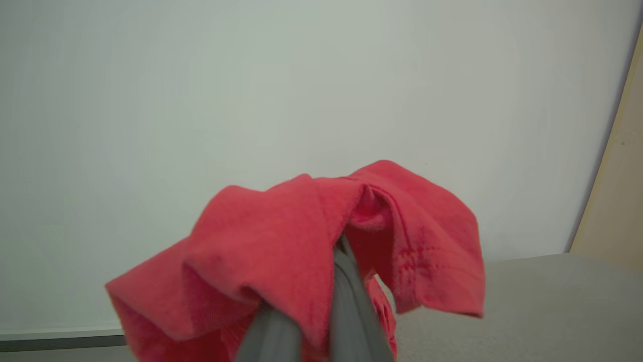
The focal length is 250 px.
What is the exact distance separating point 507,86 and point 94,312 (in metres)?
1.34

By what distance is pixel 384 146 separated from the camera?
0.69 m

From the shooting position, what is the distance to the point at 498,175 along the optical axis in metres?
0.80

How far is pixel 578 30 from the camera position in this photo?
0.70 metres

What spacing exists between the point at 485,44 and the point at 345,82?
419 mm

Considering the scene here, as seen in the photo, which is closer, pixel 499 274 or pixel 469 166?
pixel 499 274

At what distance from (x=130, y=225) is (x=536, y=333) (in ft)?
2.75

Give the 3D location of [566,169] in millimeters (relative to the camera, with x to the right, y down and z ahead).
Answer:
(895, -113, 856)

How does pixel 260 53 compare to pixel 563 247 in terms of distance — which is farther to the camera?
pixel 563 247

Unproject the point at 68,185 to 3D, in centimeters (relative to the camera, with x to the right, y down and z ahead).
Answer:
(-58.1, -3.4, 54.4)

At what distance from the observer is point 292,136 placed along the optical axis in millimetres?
633

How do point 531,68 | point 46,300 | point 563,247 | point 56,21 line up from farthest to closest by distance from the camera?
point 563,247 > point 531,68 > point 46,300 > point 56,21

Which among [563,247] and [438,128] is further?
[563,247]

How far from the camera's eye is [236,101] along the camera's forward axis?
0.58 metres

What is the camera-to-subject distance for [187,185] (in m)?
0.61

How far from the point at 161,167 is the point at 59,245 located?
31.9 cm

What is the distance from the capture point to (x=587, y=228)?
88.5 centimetres

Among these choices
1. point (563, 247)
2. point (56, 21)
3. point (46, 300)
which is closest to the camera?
point (56, 21)

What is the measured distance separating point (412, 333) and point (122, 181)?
2.227ft

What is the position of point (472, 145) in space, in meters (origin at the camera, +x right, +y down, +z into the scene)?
(0.466, -0.169, 0.746)

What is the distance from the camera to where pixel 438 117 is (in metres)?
0.70

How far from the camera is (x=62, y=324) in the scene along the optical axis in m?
0.62

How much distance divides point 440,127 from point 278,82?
46.9cm
